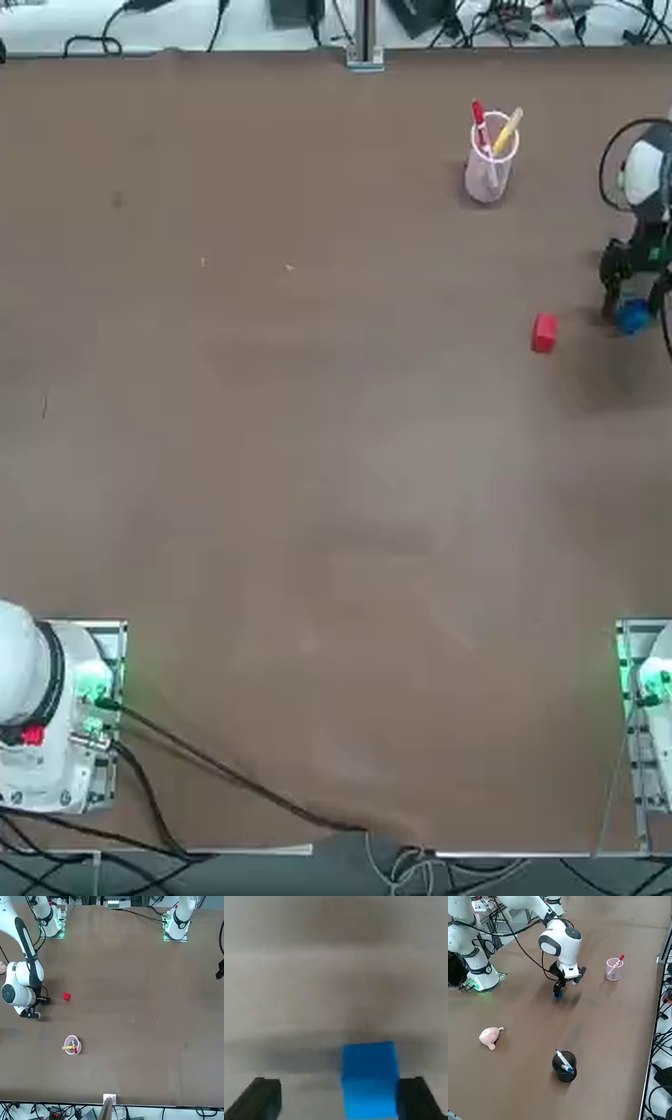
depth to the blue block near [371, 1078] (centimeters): 16
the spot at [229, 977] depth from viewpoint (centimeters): 17
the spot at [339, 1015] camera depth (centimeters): 18
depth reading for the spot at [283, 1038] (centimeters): 19
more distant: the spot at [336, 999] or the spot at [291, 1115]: spot at [291, 1115]
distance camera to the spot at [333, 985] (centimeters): 17
